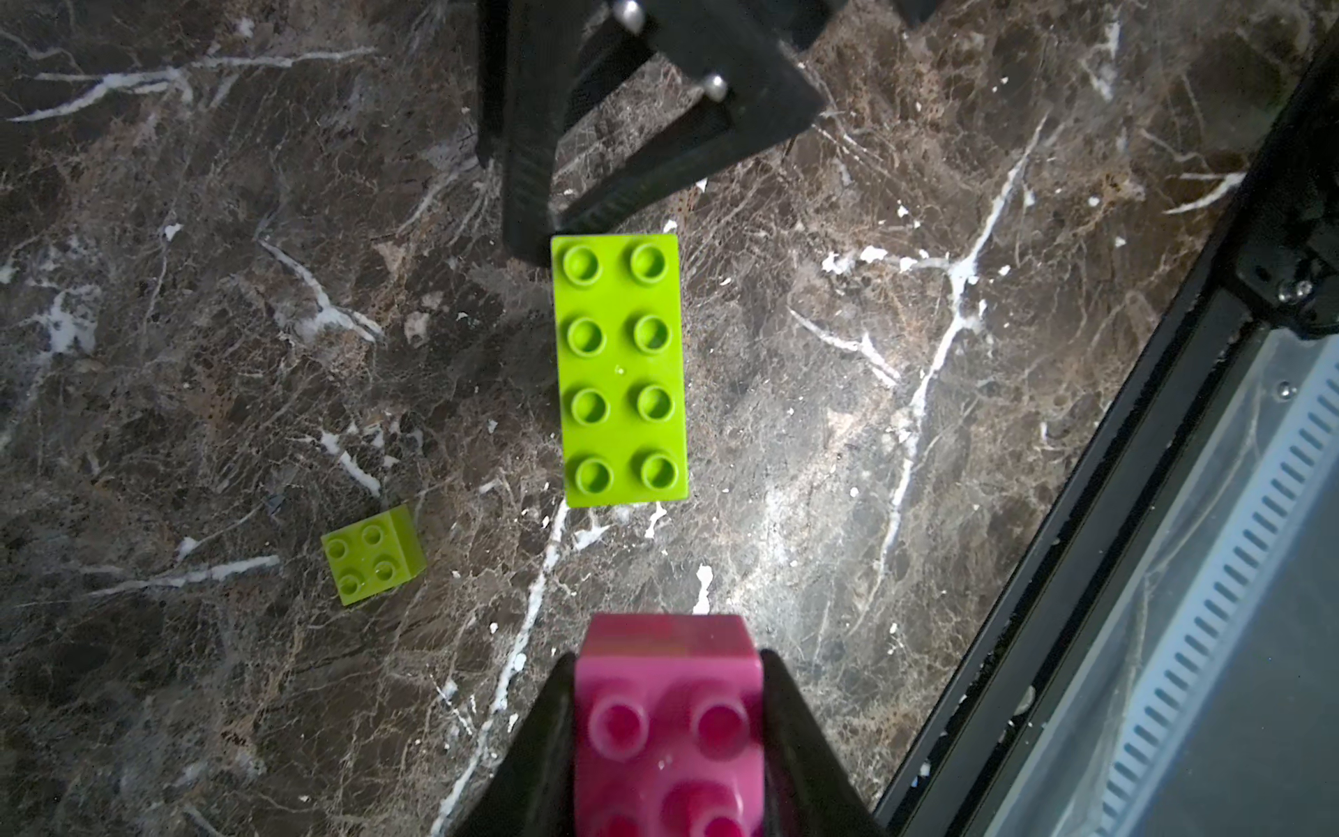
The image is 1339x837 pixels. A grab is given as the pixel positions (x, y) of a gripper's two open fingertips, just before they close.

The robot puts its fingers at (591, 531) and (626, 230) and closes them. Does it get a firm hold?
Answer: Yes

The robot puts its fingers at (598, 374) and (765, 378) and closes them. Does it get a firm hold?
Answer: No

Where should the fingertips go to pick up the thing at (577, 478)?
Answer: [[534, 382], [705, 378]]

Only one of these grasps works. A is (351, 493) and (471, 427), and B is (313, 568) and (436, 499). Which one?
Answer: B

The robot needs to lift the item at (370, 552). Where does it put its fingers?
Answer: [[326, 572], [436, 528]]

